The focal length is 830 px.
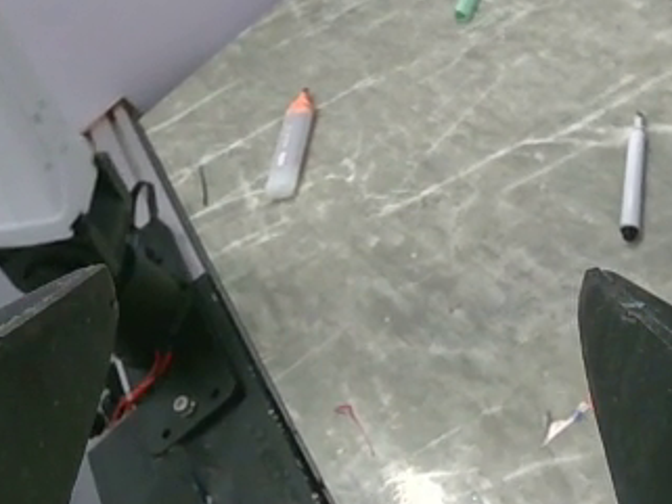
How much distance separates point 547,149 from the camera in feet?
1.65

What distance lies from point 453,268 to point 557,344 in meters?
0.09

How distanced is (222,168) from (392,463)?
307 mm

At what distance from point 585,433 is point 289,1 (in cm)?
50.4

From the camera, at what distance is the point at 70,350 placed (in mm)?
132

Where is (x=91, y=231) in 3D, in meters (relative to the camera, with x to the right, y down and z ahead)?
(-0.139, -0.013, 0.477)

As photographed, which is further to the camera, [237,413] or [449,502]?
[237,413]

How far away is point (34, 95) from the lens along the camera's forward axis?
0.42 m

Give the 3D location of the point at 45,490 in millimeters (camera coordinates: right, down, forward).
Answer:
(-42, 35, 124)

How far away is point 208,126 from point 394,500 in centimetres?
38.8

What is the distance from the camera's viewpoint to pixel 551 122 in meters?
0.51

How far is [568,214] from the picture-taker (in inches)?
18.46

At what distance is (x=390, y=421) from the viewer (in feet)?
1.51

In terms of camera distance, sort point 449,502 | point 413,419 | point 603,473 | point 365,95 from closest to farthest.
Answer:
point 603,473 → point 449,502 → point 413,419 → point 365,95

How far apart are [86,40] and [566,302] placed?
1.691 feet

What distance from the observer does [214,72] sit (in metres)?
0.75

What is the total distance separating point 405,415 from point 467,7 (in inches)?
12.56

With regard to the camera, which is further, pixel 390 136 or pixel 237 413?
pixel 390 136

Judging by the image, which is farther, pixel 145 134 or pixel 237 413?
pixel 145 134

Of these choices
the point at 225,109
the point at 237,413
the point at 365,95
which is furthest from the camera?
the point at 225,109

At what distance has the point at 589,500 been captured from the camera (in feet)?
1.25

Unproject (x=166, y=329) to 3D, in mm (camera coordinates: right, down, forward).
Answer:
(-113, 51, 562)

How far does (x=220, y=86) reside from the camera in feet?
2.40
